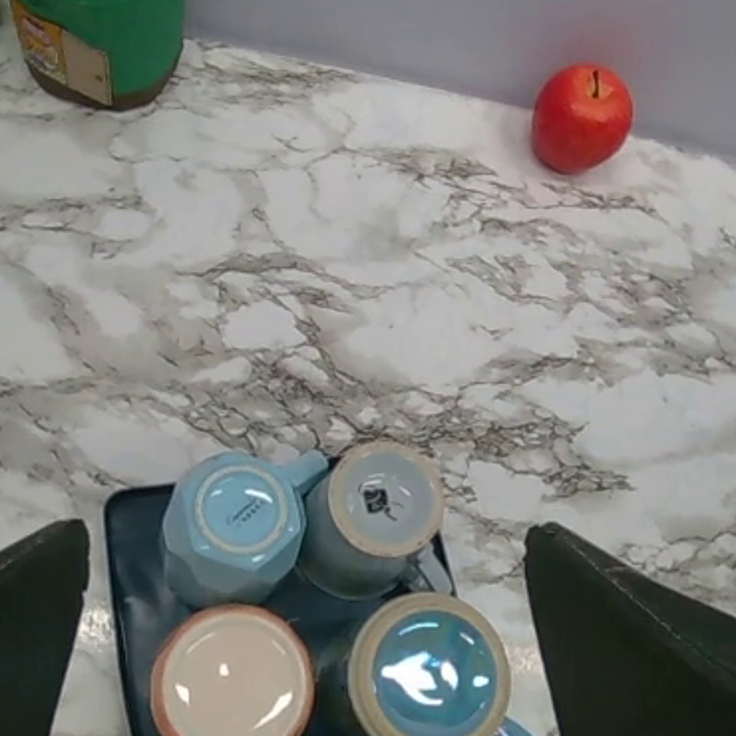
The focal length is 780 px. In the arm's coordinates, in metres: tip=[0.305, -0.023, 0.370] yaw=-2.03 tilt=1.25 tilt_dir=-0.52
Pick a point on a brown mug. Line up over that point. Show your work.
Brown mug: pixel (233, 675)
Where the gripper would land: (224, 667)
Gap right in the image ≈ 0.005 m
Gap up in the image ≈ -0.003 m
Image right, in the arm's axes = (cos(yaw), sin(yaw)) = (cos(-2.03), sin(-2.03)) = (-0.443, -0.896)
Image up, in the arm's axes = (-sin(yaw), cos(yaw)) = (0.896, -0.443)
Move = gap right × image right + gap up × image up = 0.005 × (-0.443, -0.896) + (-0.003) × (0.896, -0.443) = (-0.005, -0.003) m
Target = tip + move = (0.305, -0.023) + (-0.005, -0.003) = (0.300, -0.026) m
Distance to move = √((-0.005)² + (-0.003)²) = 0.006 m
Lined up already (within 0.02 m)? 0.006 < 0.02, so yes
